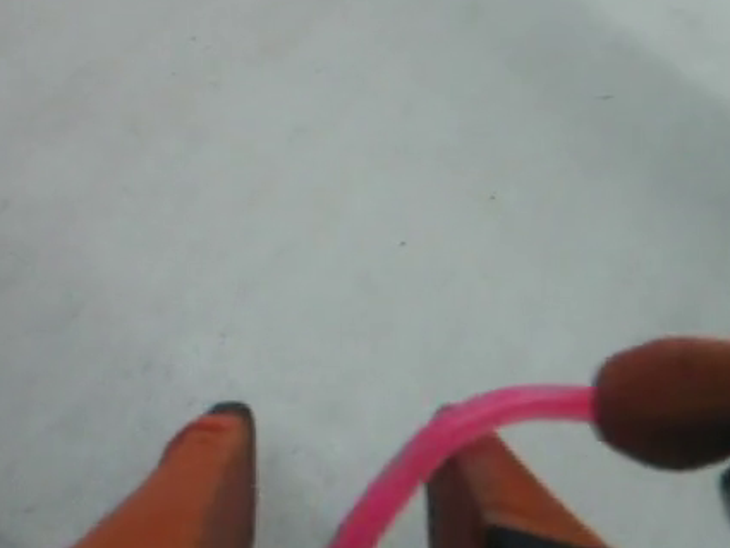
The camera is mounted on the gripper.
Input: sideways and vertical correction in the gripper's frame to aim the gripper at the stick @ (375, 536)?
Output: right by 1.0 centimeters, down by 10.9 centimeters
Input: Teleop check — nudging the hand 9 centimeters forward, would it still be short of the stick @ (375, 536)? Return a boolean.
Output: true
